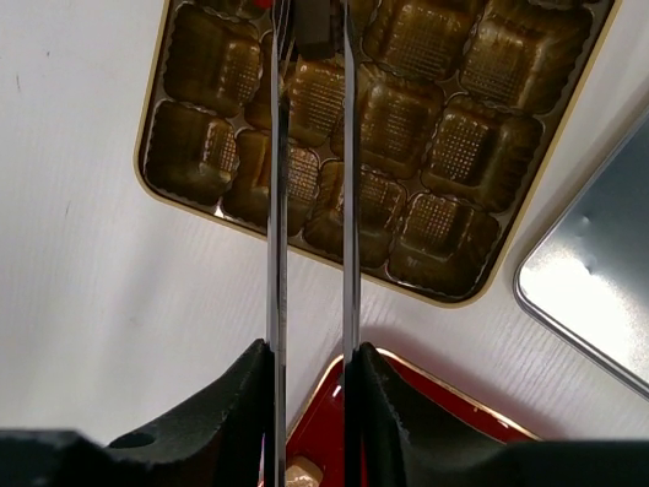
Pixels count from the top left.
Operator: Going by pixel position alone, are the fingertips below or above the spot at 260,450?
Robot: Above.
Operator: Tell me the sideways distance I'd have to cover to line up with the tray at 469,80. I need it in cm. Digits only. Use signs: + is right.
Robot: +7.5
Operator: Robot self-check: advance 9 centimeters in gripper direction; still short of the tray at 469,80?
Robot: Yes.
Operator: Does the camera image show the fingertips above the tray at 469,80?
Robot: No.
